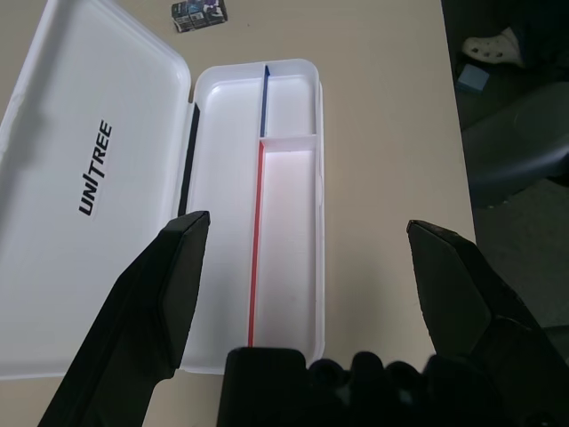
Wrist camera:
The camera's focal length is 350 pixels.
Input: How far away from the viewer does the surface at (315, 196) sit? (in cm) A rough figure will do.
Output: 21
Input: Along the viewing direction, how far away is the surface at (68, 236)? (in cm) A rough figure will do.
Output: 17
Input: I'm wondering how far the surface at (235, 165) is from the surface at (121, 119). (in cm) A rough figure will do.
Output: 7
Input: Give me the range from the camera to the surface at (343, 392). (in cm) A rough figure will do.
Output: 6
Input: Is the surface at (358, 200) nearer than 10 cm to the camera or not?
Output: No.
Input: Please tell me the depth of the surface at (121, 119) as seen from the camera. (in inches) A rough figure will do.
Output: 8
